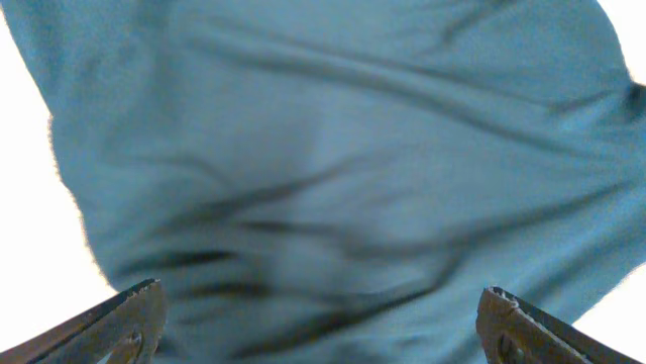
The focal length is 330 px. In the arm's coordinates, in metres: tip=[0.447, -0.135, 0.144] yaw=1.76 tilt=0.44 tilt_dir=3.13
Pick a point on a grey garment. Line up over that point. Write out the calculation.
Grey garment: at (341, 161)
Where the gripper would land: (305, 222)
Gap right in the image ≈ 0.027 m
Gap up in the image ≈ 0.046 m
Image right, in the arm's axes = (cos(yaw), sin(yaw)) = (cos(1.76), sin(1.76)) = (-0.188, 0.982)
Image up, in the arm's axes = (-sin(yaw), cos(yaw)) = (-0.982, -0.188)
Move = gap right × image right + gap up × image up = 0.027 × (-0.188, 0.982) + 0.046 × (-0.982, -0.188) = (-0.050, 0.018) m
Goal = tip + move = (0.447, -0.135) + (-0.050, 0.018) = (0.397, -0.117) m
Length of the move = √((-0.050)² + 0.018²) = 0.053 m
Lined up before moving (within 0.02 m)? 0.053 ≥ 0.02, so no
